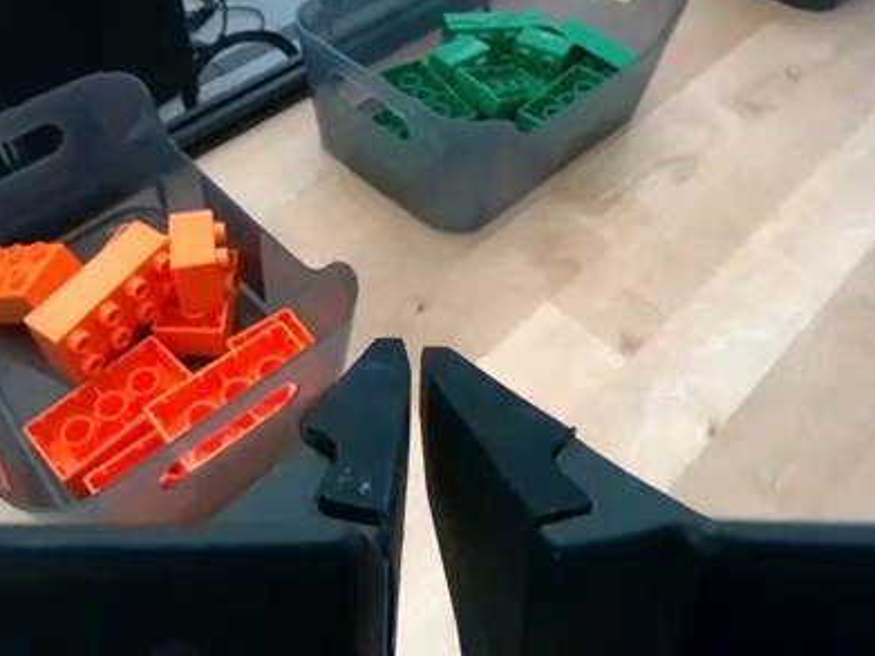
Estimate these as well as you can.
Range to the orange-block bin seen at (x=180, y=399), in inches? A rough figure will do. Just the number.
11
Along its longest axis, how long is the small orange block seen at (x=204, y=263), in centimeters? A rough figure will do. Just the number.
4
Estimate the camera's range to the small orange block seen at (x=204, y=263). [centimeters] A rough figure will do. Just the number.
30
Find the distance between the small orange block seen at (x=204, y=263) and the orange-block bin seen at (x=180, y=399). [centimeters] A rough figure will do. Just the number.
6
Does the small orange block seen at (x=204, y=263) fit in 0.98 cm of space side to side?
no
